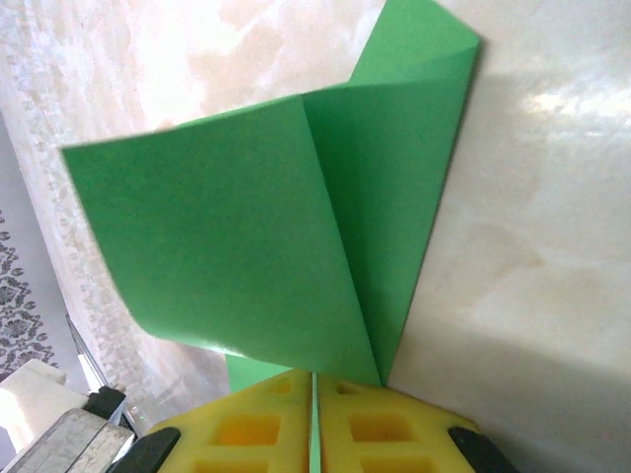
1. Is the surface at (388, 223) less than 0.1 metres from the camera?
yes
2. What's the depth to the surface at (166, 15)?
The distance from the camera to the surface at (166, 15) comes out to 0.101 metres.
3. What's the range from the camera to the surface at (458, 430)?
The distance from the camera to the surface at (458, 430) comes out to 0.063 metres.
4. Along the viewing direction, how far away is the surface at (312, 340)?
The distance from the camera to the surface at (312, 340) is 0.076 metres.
5. Quick one: the surface at (412, 62) or the surface at (279, 84), which is farther out from the camera?
Checking the surface at (279, 84) against the surface at (412, 62), the farther from the camera turns out to be the surface at (279, 84).
6. So how far away from us is the surface at (84, 64) in this picture?
The surface at (84, 64) appears at a camera distance of 0.168 metres.
7. How far apart, point to point, are the surface at (166, 15) and the surface at (279, 84)?
The straight-line distance between the surface at (166, 15) and the surface at (279, 84) is 0.050 metres.
8. If I drew a straight line from the surface at (84, 64) to the surface at (312, 340), how long would it be?
The 3D distance between the surface at (84, 64) and the surface at (312, 340) comes to 0.167 metres.
